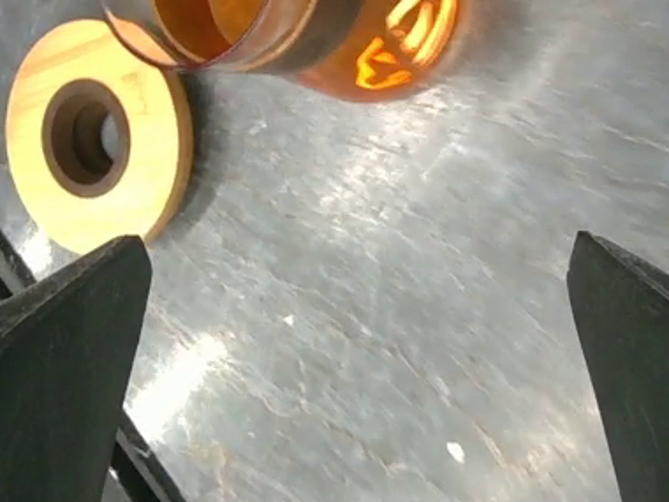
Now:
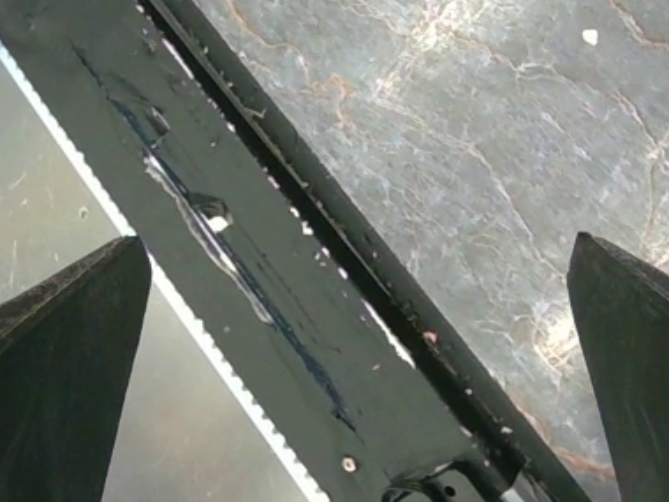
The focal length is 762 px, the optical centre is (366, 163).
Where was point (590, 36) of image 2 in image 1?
[455, 450]
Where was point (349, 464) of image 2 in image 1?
out of view
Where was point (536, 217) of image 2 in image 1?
out of view
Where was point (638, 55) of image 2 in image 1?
[499, 476]
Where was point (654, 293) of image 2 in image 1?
on the gripper
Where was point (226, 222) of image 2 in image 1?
out of view
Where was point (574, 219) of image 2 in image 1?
out of view
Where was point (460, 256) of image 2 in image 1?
out of view
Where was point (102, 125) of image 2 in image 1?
out of view
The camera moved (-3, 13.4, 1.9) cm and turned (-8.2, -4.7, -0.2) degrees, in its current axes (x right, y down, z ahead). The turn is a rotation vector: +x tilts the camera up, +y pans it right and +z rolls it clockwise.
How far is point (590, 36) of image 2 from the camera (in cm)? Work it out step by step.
Match in image 1: (455, 450)
Lens distortion: small
With the camera's turn undone = (455, 450) rotated by (8.2, 4.7, 0.2) degrees = (513, 334)
Disparity in y = 334 - 36 = 298 px
Pixels from centre = 334 - 163 = 171 px
Depth = (focal length * move down - pixels from centre * move ahead) / disparity = (762 * 13.4 - 171 * 1.9) / 298 = (10210.8 - 324.9) / 298 = 9885.9 / 298 = 33.2 cm
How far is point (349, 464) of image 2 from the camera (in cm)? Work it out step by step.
Match in image 1: out of view, so can't triangulate
Depth by eye ~ 43.7 cm
